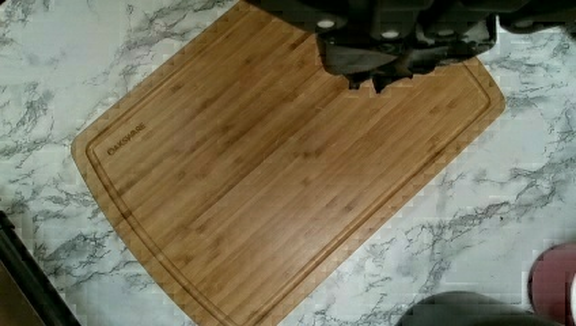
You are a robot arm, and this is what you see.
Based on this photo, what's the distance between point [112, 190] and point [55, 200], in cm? ~6.7 cm
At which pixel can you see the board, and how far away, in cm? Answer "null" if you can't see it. [285, 177], 45.1 cm
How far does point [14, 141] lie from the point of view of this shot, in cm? ~47.1 cm
